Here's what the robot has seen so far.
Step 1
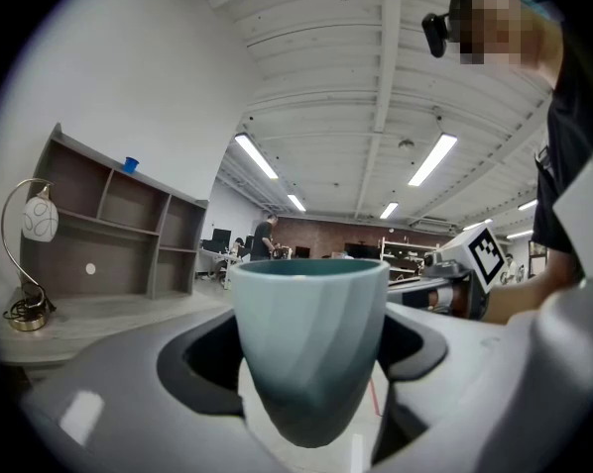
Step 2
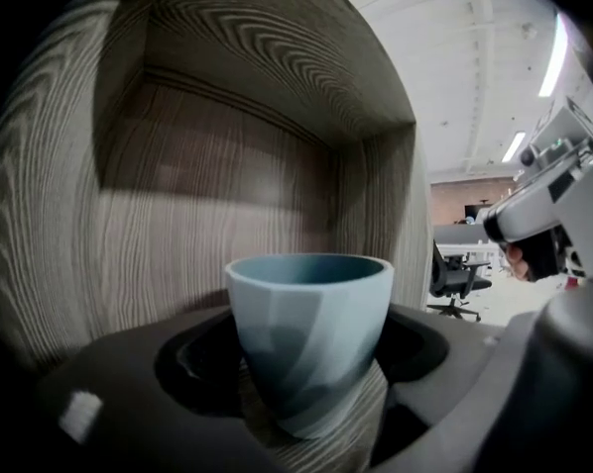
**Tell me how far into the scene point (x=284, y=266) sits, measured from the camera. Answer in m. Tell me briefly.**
Depth: 0.12m.

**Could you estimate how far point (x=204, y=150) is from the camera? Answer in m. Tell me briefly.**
Around 0.10m.

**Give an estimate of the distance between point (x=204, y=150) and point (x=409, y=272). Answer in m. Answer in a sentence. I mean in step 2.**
I'd say 0.23m.

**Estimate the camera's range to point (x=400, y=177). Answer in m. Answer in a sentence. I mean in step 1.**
It's roughly 2.54m from the lens.

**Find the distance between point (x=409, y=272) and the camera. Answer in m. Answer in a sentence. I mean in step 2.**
It's about 0.13m away.

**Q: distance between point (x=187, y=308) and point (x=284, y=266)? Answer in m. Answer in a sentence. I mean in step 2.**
They're about 0.09m apart.

